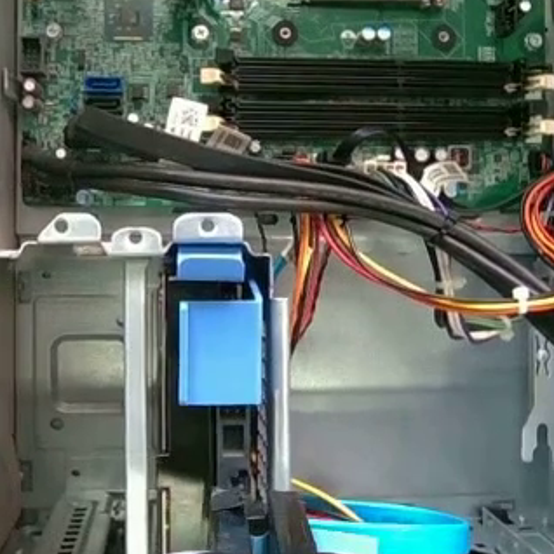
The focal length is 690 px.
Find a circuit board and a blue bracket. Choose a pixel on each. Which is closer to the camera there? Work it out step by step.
Circuit board: at (101, 16), depth ~ 31.2 cm
Blue bracket: at (222, 333), depth ~ 17.3 cm
Depths: 17.3 < 31.2
Closer to the camera: blue bracket
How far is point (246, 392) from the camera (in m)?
0.17
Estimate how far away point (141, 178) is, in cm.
24.9
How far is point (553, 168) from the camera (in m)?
0.31
